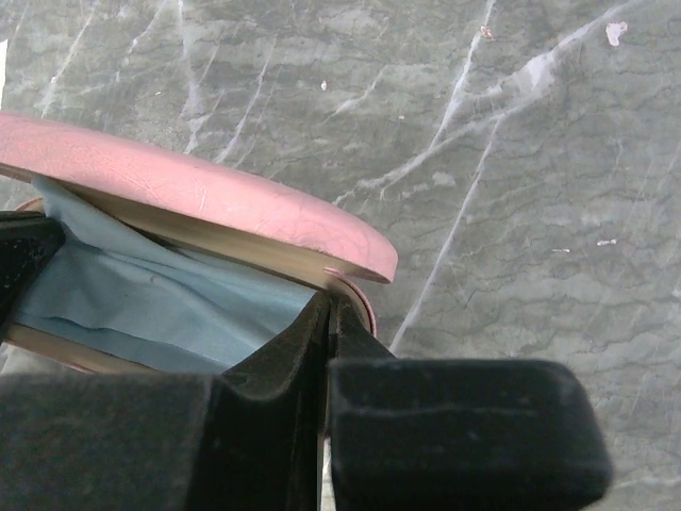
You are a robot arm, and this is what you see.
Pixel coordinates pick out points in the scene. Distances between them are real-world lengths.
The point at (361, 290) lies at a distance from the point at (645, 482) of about 13.1 cm.
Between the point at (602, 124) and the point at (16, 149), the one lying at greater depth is the point at (602, 124).
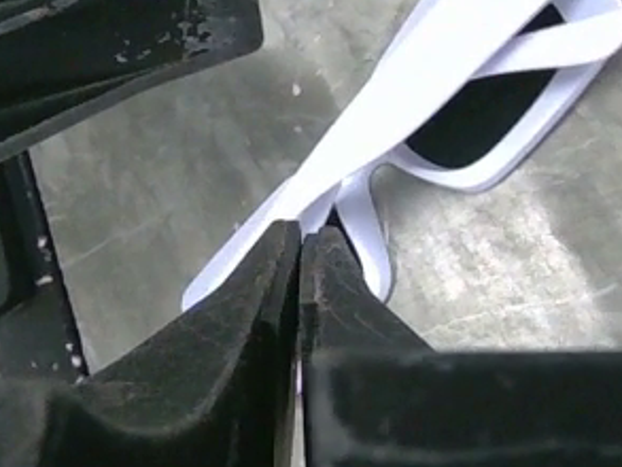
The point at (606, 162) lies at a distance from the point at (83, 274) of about 18.1 cm.
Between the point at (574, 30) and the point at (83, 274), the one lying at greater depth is the point at (83, 274).
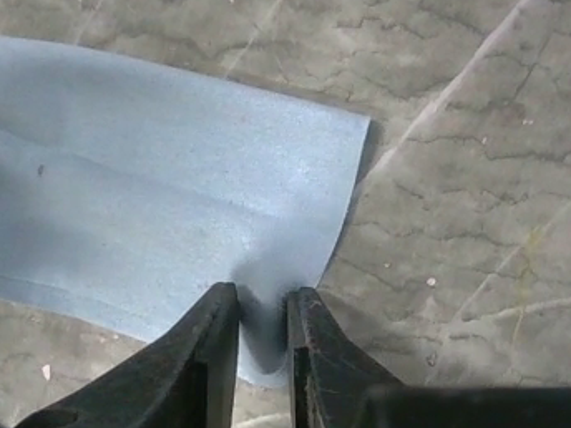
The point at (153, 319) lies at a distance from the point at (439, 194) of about 7.6 cm.
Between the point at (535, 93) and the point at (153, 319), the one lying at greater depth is the point at (153, 319).
